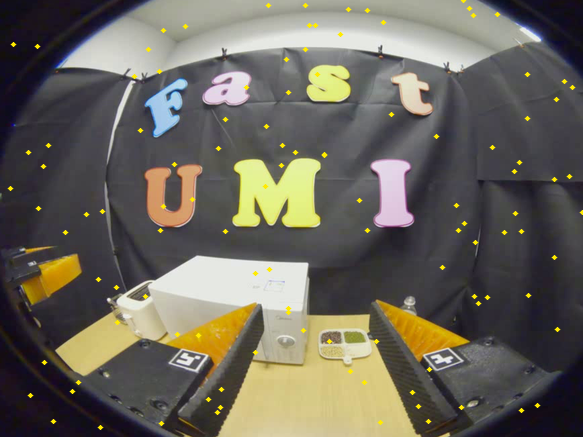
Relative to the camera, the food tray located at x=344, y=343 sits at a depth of 21.5 inches.
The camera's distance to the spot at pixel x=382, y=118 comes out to 29.4 inches.
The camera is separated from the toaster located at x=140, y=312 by 17.8 inches.
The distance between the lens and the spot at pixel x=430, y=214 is 29.9 inches.
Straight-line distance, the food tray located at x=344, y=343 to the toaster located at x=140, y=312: 24.9 inches.
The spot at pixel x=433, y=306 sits 31.6 inches from the camera.
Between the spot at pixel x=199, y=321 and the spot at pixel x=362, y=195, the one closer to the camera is the spot at pixel x=199, y=321.
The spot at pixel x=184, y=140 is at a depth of 32.1 inches.
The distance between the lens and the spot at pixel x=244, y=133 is 32.3 inches.
